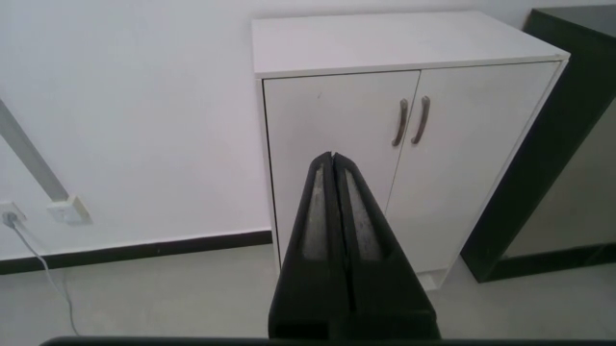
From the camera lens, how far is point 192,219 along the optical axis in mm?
1175

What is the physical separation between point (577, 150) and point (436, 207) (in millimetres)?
365

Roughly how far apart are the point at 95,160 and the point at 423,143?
929mm

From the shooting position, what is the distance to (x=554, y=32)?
792 mm

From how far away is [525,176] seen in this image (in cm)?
92.3

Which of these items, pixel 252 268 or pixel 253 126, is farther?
pixel 252 268

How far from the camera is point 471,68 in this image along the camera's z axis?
580 mm

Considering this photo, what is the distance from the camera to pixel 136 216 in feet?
3.685

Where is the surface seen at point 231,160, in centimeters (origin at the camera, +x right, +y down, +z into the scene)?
(-24.6, -5.7, 102.5)

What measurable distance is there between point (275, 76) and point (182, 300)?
3.206 feet

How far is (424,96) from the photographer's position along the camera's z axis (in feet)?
1.980

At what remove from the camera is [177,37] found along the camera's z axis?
760 mm

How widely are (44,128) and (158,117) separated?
0.304 m

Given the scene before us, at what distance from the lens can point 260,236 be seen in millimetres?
1295

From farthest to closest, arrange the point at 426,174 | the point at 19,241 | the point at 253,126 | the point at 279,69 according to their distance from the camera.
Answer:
the point at 19,241 > the point at 253,126 > the point at 426,174 > the point at 279,69

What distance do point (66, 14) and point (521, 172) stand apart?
1252 mm

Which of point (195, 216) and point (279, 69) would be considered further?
point (195, 216)

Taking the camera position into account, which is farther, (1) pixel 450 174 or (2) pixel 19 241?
(2) pixel 19 241

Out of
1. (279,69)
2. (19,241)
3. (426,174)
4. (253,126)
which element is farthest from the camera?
(19,241)

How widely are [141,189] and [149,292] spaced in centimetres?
41.0

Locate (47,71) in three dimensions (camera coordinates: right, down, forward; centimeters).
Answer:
(-63.7, -26.0, 76.6)

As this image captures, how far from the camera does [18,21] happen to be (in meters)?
0.693

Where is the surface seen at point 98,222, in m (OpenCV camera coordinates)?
(-0.743, 0.160, 1.114)
